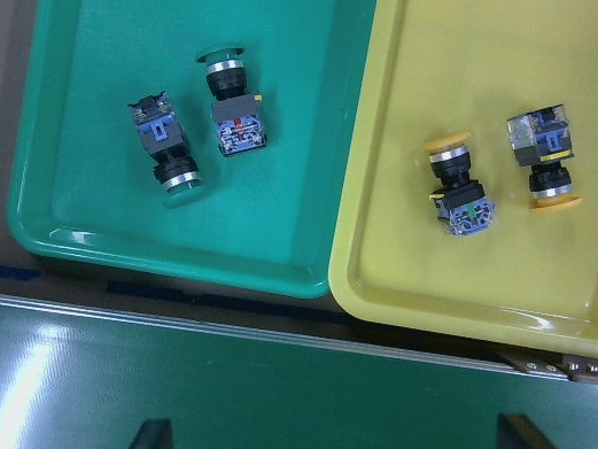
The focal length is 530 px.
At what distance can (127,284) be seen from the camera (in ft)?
1.36

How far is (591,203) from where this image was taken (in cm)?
43.4

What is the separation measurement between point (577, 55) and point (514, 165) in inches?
3.92

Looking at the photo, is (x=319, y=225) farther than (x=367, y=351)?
Yes

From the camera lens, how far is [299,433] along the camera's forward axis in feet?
1.18

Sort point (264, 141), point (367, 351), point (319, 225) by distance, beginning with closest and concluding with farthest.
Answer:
point (367, 351) → point (264, 141) → point (319, 225)

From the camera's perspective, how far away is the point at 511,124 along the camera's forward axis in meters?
0.42

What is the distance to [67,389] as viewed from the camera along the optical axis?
347 mm

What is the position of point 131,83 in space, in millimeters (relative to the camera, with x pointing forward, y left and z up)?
(405, 127, 107)

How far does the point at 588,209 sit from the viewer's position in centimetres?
43.4

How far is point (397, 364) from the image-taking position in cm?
36.1

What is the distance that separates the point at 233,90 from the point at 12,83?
16.9 centimetres

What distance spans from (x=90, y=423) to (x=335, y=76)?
1.000 feet

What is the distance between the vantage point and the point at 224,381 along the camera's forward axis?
1.163ft

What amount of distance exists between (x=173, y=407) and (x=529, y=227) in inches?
12.00

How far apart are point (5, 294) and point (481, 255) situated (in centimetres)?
36.2

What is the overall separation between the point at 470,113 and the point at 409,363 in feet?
0.66

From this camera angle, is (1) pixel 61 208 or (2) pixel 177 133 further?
(1) pixel 61 208

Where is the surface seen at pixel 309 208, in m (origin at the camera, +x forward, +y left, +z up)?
(0.419, -0.008, 0.013)

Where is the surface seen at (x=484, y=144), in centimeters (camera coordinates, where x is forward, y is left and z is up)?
(42.6, -14.7, 6.4)

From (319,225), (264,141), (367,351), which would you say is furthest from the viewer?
(319,225)

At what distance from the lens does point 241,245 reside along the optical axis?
0.42 meters
